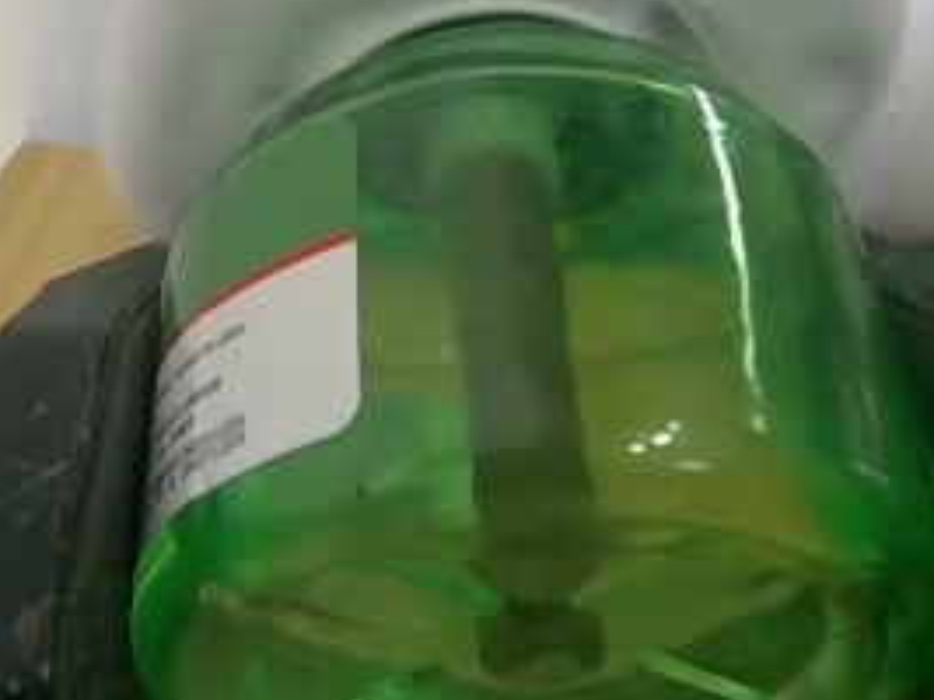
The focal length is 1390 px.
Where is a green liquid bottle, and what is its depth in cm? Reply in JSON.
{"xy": [543, 502], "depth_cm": 6.0}
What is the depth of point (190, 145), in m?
0.090
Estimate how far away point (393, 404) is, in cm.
6.3
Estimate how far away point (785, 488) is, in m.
0.063
